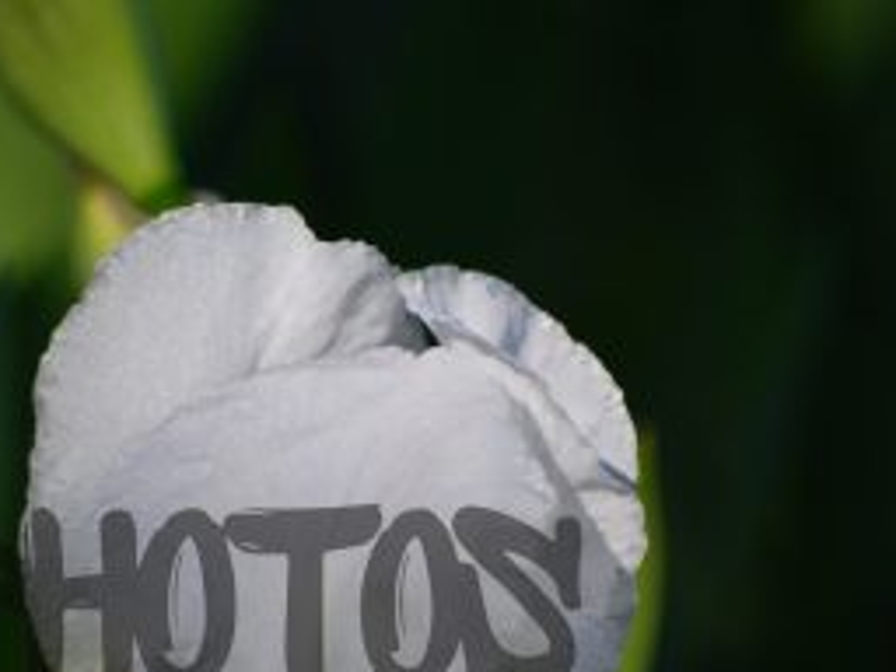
Prompt: So how far away from us is the upright standard petal at (369, 572) in this picture?
Response: 54.4 cm

Prompt: What depth would a depth sensor at the camera report for the point at (99, 120)?
Response: 70.0 cm

Prompt: Distance between the point at (50, 558) and the point at (365, 306) please
Response: 4.9 cm

Prompt: In this picture, how far from the camera is the point at (50, 558)?
Response: 55.4 cm

Prompt: Check whether the distance from the camera to the point at (365, 306) exceeds 100 cm. Reply YES or NO.
Response: NO

